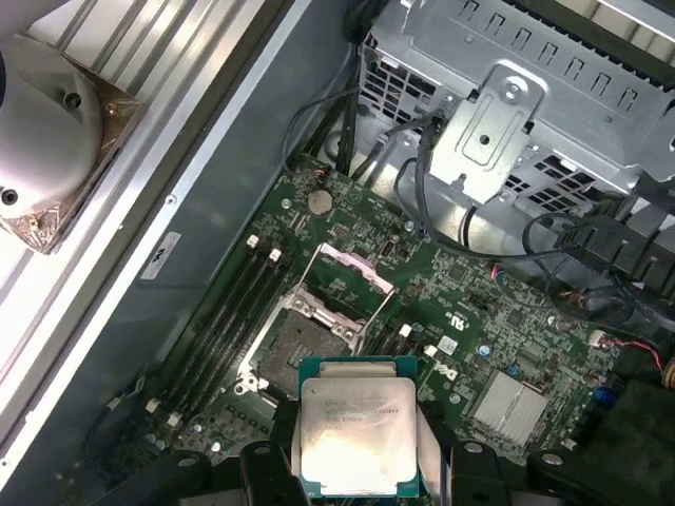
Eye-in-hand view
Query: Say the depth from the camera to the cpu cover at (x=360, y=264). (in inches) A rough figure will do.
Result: around 13 inches
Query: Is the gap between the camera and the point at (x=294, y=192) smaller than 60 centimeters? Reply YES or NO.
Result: YES
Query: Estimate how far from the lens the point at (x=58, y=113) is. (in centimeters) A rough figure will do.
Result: around 32 centimeters
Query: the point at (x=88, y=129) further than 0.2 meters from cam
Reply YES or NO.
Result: YES
